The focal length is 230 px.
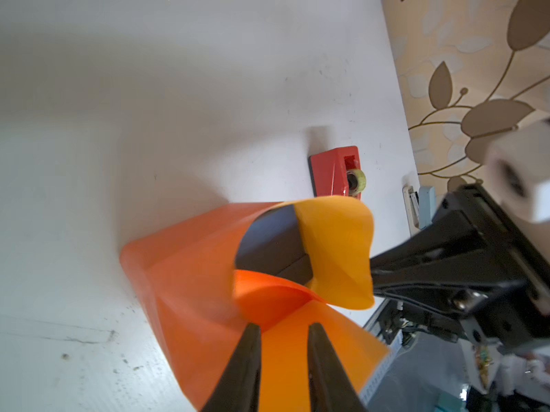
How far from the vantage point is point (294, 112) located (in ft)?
1.302

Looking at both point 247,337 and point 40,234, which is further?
point 40,234

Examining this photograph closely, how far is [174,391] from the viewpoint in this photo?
269mm

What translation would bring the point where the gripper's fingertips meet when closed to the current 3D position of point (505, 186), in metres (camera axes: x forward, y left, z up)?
(0.016, -0.112, 0.060)

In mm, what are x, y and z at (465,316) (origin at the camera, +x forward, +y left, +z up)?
(164, -142, -77)

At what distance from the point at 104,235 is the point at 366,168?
483 mm

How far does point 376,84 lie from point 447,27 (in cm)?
23.2

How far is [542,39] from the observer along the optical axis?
459 millimetres

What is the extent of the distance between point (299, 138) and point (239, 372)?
1.217 ft

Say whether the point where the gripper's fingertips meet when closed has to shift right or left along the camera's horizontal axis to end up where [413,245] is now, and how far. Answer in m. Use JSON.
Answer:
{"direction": "right", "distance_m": 0.098}

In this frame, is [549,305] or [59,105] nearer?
[549,305]

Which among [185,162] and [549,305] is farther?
[185,162]

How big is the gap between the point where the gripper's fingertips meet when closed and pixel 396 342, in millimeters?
598

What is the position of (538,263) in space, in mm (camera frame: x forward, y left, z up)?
(131, -159, -32)

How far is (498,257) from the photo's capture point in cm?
13.8

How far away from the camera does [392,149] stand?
0.588 m

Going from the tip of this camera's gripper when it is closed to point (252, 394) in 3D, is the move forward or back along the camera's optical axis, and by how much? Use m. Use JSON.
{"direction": "back", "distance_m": 0.022}

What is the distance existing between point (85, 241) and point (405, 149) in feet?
2.323

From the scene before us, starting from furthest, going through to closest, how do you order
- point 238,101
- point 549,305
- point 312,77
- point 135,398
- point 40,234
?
1. point 312,77
2. point 238,101
3. point 135,398
4. point 40,234
5. point 549,305

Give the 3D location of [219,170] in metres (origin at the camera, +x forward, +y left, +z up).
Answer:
(0.314, 0.074, 0.045)

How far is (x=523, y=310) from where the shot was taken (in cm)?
13.7

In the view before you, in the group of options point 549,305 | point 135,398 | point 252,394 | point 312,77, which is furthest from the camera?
point 312,77

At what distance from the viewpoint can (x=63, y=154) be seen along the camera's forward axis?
22.6 cm

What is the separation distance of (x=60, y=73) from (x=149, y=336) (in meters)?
0.263

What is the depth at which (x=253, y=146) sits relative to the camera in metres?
0.347

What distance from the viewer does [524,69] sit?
0.492 metres

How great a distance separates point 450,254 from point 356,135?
1.281 feet
